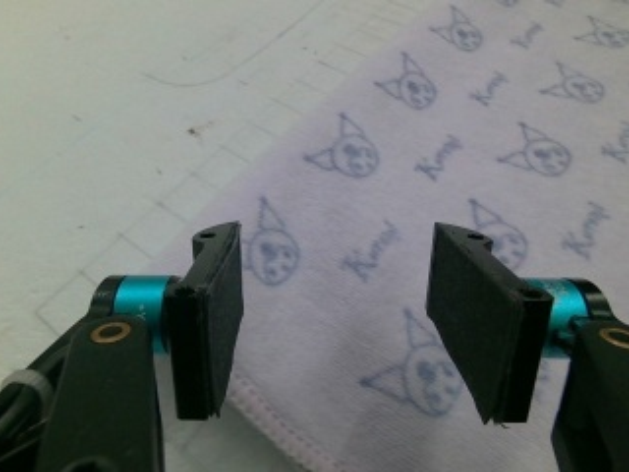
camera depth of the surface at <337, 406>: 4 inches
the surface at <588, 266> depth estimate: 6 inches
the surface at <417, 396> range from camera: 5 inches
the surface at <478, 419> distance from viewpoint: 4 inches
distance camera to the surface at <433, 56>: 9 inches
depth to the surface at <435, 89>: 8 inches
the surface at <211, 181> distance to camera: 7 inches
